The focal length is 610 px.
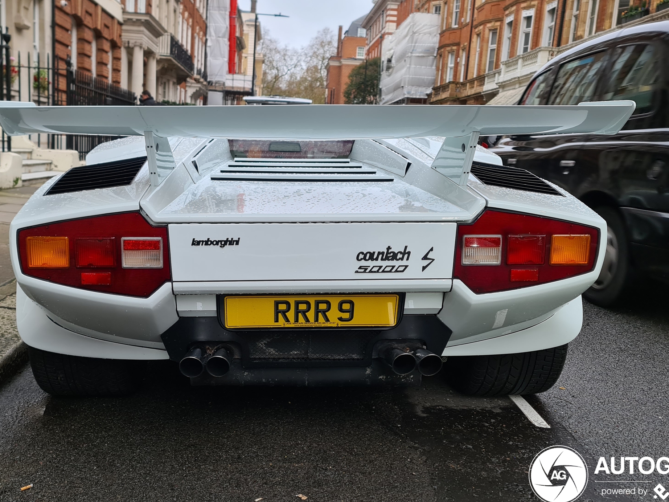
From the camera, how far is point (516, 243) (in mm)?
2086

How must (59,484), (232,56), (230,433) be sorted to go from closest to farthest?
(59,484), (230,433), (232,56)

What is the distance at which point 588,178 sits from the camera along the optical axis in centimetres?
430

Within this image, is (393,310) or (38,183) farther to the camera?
(38,183)

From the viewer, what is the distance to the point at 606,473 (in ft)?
7.29

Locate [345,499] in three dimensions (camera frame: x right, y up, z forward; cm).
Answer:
(3, -79, 196)

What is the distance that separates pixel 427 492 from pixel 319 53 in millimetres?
76341

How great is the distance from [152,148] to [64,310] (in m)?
0.62

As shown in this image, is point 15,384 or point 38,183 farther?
point 38,183

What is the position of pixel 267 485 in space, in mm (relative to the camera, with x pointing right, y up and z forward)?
(-221, -773, 2008)

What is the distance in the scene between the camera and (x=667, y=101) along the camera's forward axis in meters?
3.83

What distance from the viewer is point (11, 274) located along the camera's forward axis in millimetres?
4131

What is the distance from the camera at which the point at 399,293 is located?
2.05 metres

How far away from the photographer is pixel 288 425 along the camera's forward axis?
243 centimetres

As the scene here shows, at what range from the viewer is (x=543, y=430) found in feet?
8.20

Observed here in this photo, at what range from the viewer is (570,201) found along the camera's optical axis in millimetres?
2297

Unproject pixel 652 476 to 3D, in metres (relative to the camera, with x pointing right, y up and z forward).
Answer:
(1.10, -0.78, 2.22)

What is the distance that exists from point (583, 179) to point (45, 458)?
3.75 meters

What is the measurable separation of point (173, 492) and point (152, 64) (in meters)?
26.5

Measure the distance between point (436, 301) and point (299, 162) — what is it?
1.17m

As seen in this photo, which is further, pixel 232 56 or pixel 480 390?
pixel 232 56

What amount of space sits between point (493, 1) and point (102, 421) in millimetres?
37320

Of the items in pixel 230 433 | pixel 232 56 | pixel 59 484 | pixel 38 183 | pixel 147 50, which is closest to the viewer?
pixel 59 484
